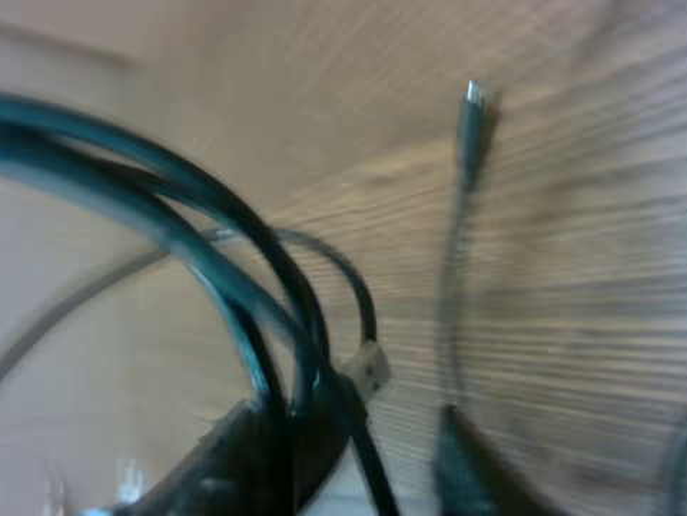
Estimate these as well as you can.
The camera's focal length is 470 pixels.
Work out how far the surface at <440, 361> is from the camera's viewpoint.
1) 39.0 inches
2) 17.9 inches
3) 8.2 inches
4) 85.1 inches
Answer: 3
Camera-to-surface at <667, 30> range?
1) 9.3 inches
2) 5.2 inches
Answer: 2
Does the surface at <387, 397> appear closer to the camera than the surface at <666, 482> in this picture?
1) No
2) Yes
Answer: 1
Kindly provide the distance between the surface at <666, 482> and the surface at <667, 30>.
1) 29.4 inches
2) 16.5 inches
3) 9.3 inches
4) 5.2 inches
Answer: 4
